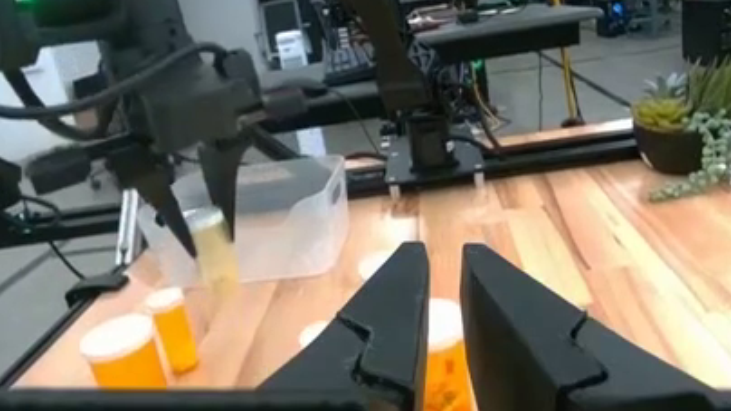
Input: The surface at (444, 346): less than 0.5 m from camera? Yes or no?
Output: Yes
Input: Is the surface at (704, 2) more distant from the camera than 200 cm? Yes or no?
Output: Yes
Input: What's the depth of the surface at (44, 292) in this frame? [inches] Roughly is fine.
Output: 102 in or so.
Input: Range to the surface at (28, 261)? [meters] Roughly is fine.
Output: I'd estimate 2.99 m.
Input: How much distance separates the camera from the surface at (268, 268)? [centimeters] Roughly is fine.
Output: 59 cm, roughly.
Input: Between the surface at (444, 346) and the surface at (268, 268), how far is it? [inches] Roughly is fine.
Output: Close to 11 in.
